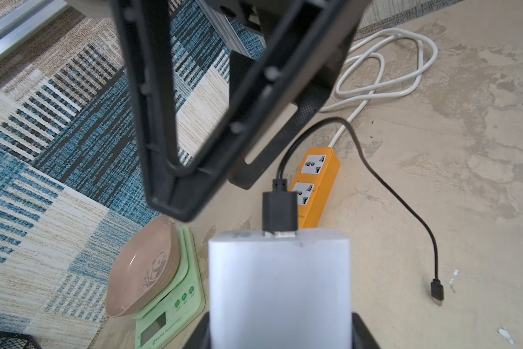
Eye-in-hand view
<question>After a quarter turn clockwise of the image, which of the orange power strip or the white charger block @ (278,316) lies closer to the right edge?</question>
<answer>The orange power strip</answer>
<question>A robot must reject the incorrect claim about distance to the camera. Which does it reject: the white charger block @ (278,316) is nearer or the orange power strip is nearer?</question>
<answer>The orange power strip is nearer</answer>
